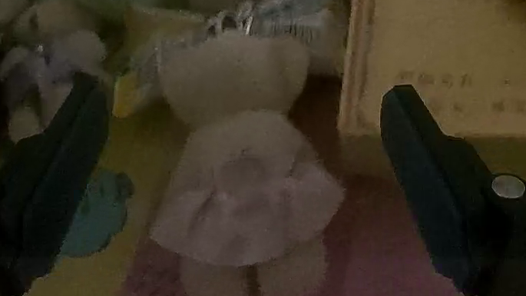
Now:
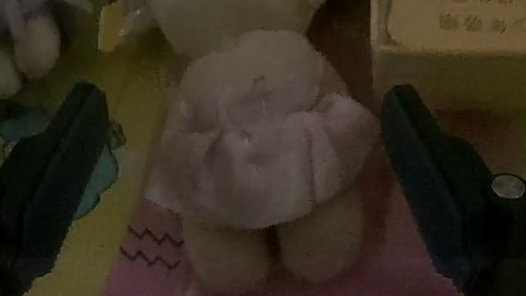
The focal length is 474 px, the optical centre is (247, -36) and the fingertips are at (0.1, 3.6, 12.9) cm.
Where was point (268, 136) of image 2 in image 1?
[252, 195]
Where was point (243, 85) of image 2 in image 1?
[233, 154]
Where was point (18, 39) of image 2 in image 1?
[45, 100]
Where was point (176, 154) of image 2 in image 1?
[176, 206]
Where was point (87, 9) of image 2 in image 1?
[105, 80]
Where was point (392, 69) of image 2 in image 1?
[355, 147]
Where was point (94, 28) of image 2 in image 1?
[109, 94]
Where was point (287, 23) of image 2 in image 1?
[272, 105]
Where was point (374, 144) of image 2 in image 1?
[338, 206]
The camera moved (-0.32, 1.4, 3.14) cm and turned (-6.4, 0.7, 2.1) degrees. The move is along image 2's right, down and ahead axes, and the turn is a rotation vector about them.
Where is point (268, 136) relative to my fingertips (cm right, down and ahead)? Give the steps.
Match in image 1: (252, 195)
Lens distortion: too large to triangulate
Depth by eye ≈ 11.4 cm
Right of the camera ≈ 0.5 cm
Down from the camera ≈ 4.3 cm
Offset = (right, down, depth) - fingertips = (0.5, 4.3, 11.4) - (0.1, 3.6, 12.9) = (0.4, 0.7, -1.5) cm
Would the fingertips close on that exact spot? yes
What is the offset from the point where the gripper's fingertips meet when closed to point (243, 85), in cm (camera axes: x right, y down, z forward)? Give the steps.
Match in image 1: (233, 154)
Lens distortion: too large to triangulate
Depth by eye ≈ 12.3 cm
Right of the camera = (x - centre x) × depth / focal length = (243 - 247) × 12.3 / 474 = -0.1 cm
Down from the camera = (y - centre y) × depth / focal length = (85 - (-36)) × 12.3 / 474 = 3.1 cm
Offset = (right, down, depth) - fingertips = (-0.1, 3.1, 12.3) - (0.1, 3.6, 12.9) = (-0.2, -0.5, -0.6) cm
Would the fingertips close on that exact spot? yes
